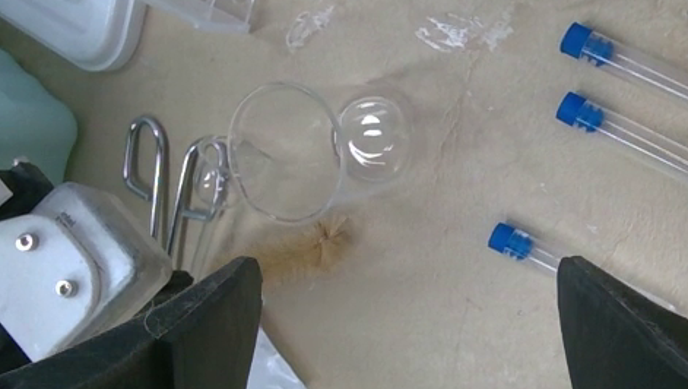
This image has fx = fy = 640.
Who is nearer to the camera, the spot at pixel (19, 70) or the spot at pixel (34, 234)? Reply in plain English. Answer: I'd say the spot at pixel (34, 234).
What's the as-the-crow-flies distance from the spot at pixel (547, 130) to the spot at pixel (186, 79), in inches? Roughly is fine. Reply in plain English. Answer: 8 inches or so.
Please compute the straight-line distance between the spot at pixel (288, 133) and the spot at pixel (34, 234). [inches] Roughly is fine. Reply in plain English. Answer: About 6 inches apart.
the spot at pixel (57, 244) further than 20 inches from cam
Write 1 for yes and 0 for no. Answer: 0
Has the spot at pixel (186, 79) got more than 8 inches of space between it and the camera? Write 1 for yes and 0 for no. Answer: 1
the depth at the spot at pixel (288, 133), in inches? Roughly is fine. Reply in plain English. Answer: The depth is 13 inches.
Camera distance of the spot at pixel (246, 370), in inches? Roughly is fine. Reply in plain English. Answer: Depth: 6 inches.
